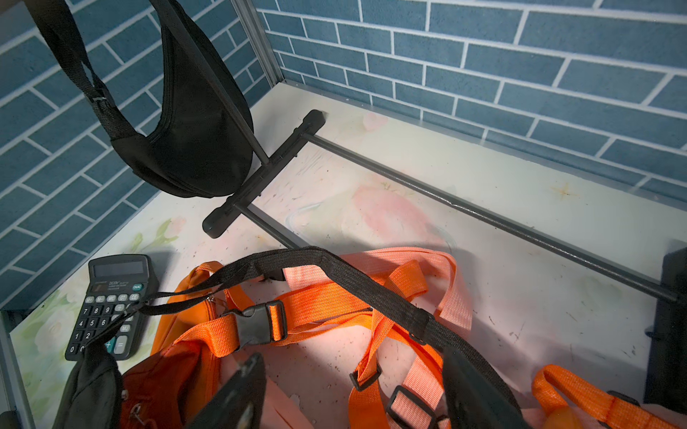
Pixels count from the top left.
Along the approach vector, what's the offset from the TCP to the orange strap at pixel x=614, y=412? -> 2.2 in.
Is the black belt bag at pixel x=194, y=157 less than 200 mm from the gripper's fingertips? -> No.
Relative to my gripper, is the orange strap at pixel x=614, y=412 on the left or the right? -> Right.
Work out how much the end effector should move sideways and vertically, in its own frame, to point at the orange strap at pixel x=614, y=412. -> Right 9.0 in and down 5.5 in.
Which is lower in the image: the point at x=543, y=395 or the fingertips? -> The point at x=543, y=395.
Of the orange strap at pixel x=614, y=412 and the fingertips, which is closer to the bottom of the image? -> The orange strap at pixel x=614, y=412.
